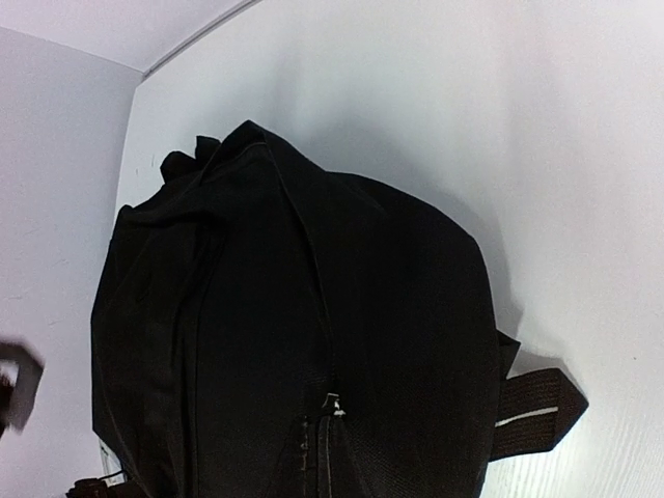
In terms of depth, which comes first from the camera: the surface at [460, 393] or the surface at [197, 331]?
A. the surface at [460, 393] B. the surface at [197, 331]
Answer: A
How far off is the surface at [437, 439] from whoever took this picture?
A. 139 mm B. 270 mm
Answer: A
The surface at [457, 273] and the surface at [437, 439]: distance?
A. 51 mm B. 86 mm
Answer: B
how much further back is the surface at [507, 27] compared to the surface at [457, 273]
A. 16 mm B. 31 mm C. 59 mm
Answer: B
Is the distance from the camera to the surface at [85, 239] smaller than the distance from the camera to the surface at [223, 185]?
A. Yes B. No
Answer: B
